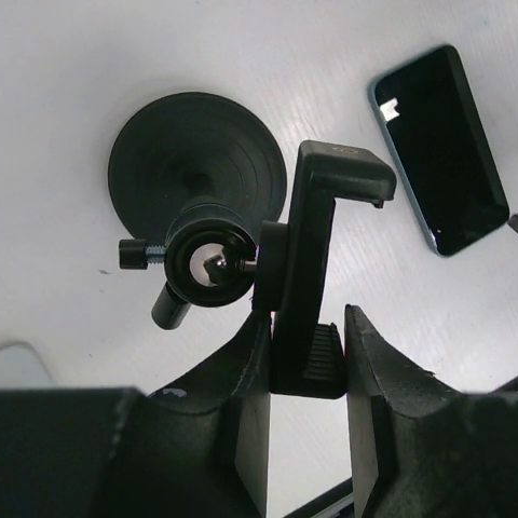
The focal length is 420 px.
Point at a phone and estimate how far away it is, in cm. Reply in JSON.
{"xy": [424, 107], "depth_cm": 29.9}
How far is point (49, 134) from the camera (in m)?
0.252
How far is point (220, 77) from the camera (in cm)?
26.6
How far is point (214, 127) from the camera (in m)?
0.261
